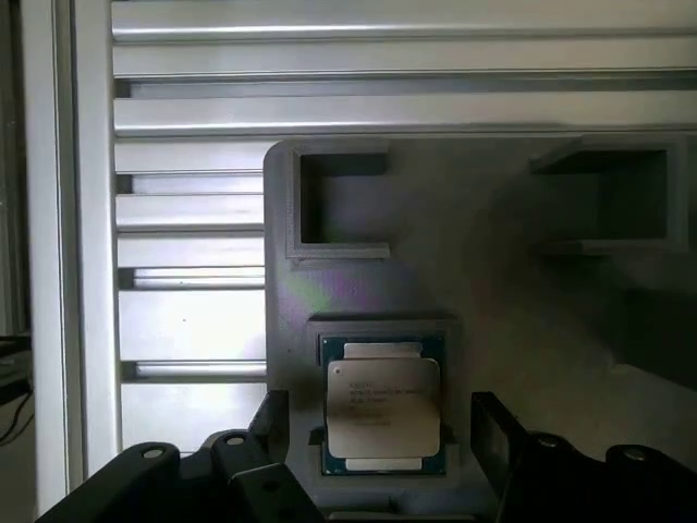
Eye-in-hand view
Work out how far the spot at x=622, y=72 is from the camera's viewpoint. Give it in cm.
17.3

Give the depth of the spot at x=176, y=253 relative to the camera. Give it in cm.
17.8

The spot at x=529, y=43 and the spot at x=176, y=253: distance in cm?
16.9

